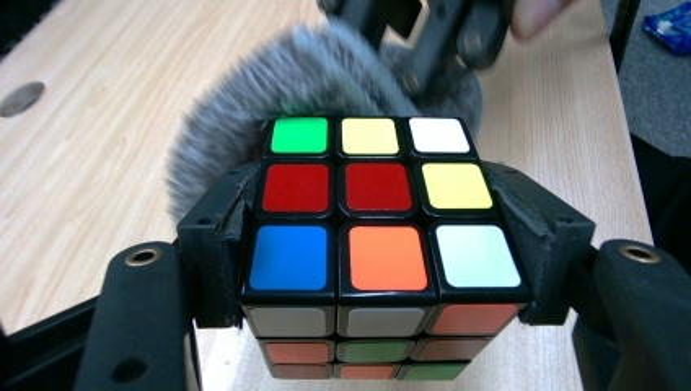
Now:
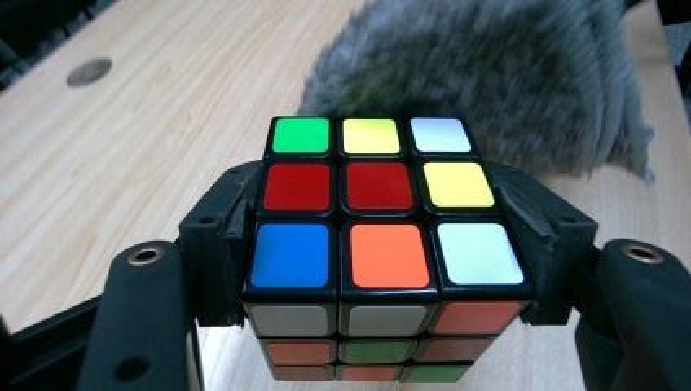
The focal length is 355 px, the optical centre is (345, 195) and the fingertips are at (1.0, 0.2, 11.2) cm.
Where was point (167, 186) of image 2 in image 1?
[103, 220]
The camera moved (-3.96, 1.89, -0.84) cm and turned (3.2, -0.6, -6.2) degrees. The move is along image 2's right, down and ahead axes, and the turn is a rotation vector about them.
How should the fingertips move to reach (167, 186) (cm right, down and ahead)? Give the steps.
Same point in image 1: (103, 220)
Lens distortion: small
With the camera's turn undone = (103, 220) rotated by (-3.2, 0.6, 6.2) degrees = (105, 214)
Parallax in x = 105 - 167 = -62 px
Pixels from centre = 105 - 345 = -240 px
Depth = (focal length × move right - pixels from centre × move ahead) / parallax = (355 × (-3.96) - (-240) × (-0.84)) / (-62) = (-1405.8 - 201.6) / (-62) = -1607.4 / (-62) = 25.9 cm
Right of the camera ≈ -13.1 cm
Down from the camera ≈ -0.7 cm
Offset = (right, down, depth) - fingertips = (-13.1, -0.7, 25.9) - (1.0, 0.2, 11.2) = (-14.1, -0.9, 14.7) cm
Is that point where the fingertips would close? no
